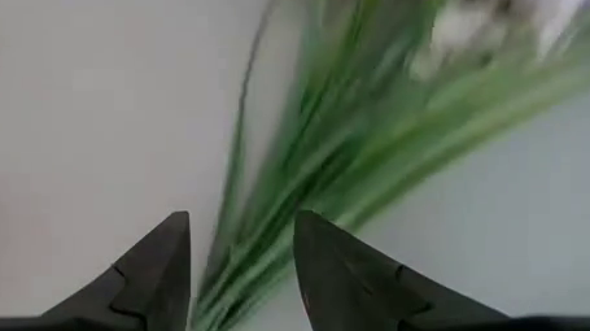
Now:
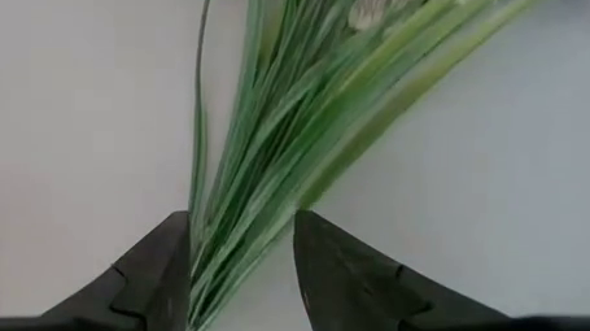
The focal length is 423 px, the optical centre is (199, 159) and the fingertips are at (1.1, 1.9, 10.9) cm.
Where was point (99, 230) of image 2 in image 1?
[122, 229]
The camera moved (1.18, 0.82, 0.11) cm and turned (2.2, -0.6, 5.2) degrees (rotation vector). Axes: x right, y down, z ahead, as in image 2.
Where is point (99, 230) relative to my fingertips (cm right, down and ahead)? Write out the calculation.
In image 1: (122, 229)
Lens distortion: small
Without the rotation = (122, 229) rotated by (-2.2, 0.6, -5.2) degrees = (133, 252)
Parallax in x = 133 - 99 = 34 px
Pixels from centre = 133 - 199 = -66 px
Depth = (focal length · move right - pixels from centre · move ahead) / parallax = (423 · 1.18 - (-66) · 0.11) / 34 = (499.14 - (-7.26)) / 34 = 506.4 / 34 = 14.9 cm
Right of the camera = (x - centre x) · depth / focal length = (99 - 199) · 14.9 / 423 = -3.5 cm
Down from the camera = (y - centre y) · depth / focal length = (230 - 159) · 14.9 / 423 = 2.5 cm
Offset = (right, down, depth) - fingertips = (-3.5, 2.5, 14.9) - (1.1, 1.9, 10.9) = (-4.6, 0.6, 4.0) cm
Would the fingertips close on that exact spot? no
